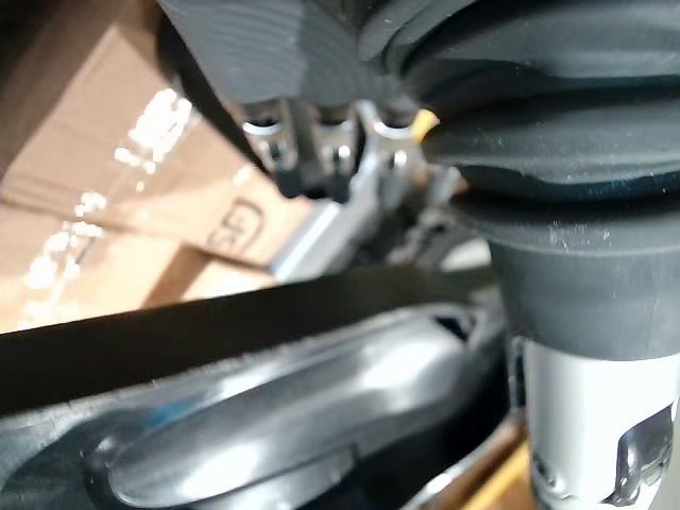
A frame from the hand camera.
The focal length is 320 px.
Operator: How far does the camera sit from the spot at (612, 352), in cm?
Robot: 6.0
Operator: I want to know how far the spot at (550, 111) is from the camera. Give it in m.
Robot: 0.045
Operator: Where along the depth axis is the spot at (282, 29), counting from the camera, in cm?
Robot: 7.1
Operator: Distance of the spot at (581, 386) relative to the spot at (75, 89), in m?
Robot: 0.304
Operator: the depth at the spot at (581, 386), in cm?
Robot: 7.0
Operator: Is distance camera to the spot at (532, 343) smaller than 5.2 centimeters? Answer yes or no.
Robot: No
